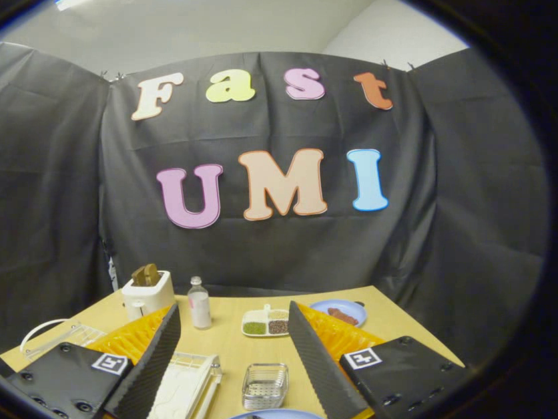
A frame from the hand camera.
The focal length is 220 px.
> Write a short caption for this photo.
A gripper reaches toward a table with a toaster, a bottle and dishes, in front of a black curtain with colourful letters.
> What's the distance to the white toaster at (147, 293) from the camera position (inches)?
18.9in
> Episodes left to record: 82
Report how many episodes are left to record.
82 episodes
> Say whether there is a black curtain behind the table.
Yes, a black curtain hangs behind the table.
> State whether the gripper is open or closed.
The gripper is open.
